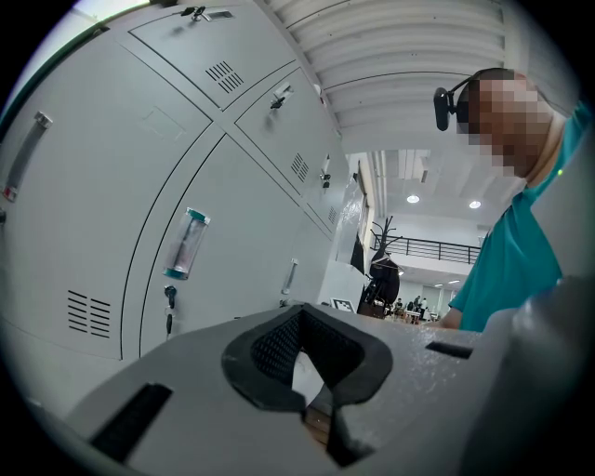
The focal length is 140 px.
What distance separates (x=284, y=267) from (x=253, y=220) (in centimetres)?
16.6

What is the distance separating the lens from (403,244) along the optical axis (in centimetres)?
498.7

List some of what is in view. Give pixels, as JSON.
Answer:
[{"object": "key", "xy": [170, 297]}]

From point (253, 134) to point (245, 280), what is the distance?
1.006 feet

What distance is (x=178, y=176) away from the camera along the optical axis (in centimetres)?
15.6

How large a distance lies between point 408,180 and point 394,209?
66.02 inches

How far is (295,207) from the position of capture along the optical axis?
0.39 m

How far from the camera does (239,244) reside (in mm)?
260

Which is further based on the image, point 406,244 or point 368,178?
point 406,244

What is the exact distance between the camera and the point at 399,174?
13.224 feet

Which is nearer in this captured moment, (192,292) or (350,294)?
(192,292)

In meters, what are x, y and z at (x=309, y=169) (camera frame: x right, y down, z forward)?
(0.033, -0.216, 0.425)

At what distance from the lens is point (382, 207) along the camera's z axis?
5678mm

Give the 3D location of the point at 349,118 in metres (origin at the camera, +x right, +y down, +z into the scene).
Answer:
(0.570, -1.346, 1.268)

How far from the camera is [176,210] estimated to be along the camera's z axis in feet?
0.53

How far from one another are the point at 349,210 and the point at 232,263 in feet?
2.71

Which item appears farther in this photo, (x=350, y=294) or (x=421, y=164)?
(x=421, y=164)

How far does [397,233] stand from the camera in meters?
5.37
